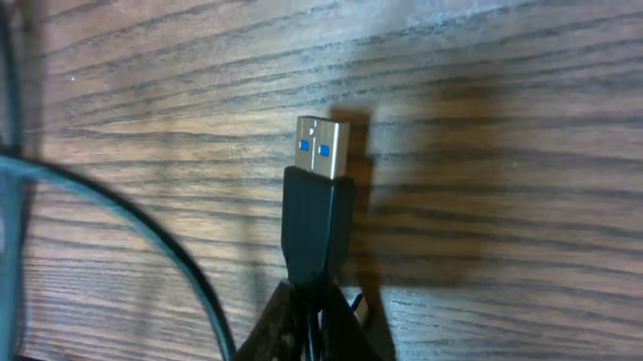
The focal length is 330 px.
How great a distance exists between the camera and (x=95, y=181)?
117 millimetres

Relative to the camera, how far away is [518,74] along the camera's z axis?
0.250ft

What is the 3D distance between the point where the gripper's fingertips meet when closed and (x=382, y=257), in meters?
0.022

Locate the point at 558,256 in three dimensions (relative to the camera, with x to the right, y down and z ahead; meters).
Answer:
(0.063, 0.020, 0.085)

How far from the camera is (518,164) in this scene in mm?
81

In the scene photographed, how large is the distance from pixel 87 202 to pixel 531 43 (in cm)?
14.9

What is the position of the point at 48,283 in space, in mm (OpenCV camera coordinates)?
(-117, 45, 139)

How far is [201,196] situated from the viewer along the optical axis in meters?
0.108

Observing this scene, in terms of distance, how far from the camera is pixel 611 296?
0.084 metres

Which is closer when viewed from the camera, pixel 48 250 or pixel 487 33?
pixel 487 33

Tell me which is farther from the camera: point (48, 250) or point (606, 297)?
point (48, 250)

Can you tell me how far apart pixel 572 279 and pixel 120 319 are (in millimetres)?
161

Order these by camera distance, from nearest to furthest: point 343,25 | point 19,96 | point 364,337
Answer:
point 364,337, point 343,25, point 19,96

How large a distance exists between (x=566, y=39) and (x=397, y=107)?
0.128 feet

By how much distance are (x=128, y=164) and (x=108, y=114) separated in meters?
0.018

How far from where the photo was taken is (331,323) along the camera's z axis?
0.068 metres

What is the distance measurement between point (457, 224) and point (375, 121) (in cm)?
3.6

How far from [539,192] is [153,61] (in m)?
0.114

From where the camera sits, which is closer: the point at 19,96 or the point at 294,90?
the point at 294,90

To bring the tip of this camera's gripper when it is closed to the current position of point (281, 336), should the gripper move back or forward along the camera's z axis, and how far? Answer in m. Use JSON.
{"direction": "back", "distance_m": 0.033}

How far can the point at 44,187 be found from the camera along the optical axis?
0.124 meters

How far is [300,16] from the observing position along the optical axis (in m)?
0.085

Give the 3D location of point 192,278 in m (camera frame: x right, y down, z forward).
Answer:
(-0.046, 0.036, 0.118)

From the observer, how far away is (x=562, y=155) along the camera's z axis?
0.078 meters

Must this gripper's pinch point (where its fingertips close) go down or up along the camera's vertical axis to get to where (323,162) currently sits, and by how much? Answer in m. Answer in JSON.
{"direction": "up", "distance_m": 0.039}

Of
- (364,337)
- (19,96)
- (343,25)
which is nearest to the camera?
(364,337)

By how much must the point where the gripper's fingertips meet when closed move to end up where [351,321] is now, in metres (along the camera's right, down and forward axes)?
(0.007, -0.005, -0.027)
